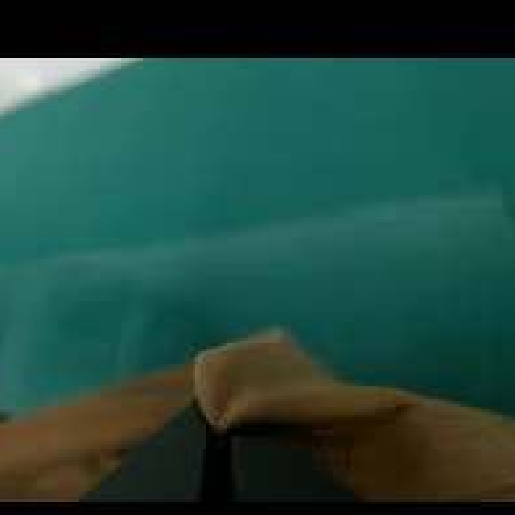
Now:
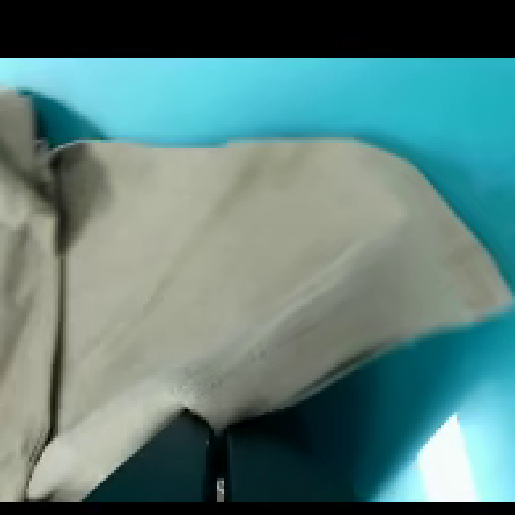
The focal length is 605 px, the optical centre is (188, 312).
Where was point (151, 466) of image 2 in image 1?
on the gripper
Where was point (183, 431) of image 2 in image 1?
on the gripper
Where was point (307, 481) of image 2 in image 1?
on the gripper
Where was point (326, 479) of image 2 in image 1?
on the gripper
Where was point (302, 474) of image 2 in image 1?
on the gripper
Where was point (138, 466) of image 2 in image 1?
on the gripper
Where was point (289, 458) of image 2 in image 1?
on the gripper
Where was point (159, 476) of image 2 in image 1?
on the gripper
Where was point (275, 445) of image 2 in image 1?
on the gripper
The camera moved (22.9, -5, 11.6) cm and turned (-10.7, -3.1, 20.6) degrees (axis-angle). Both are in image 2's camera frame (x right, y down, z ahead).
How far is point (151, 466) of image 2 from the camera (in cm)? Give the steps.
Same point in image 1: it moves with the camera, so can't triangulate
Depth ~ 11.8 cm
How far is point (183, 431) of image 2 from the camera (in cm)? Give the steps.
Same point in image 1: it moves with the camera, so can't triangulate
Depth ~ 13.7 cm
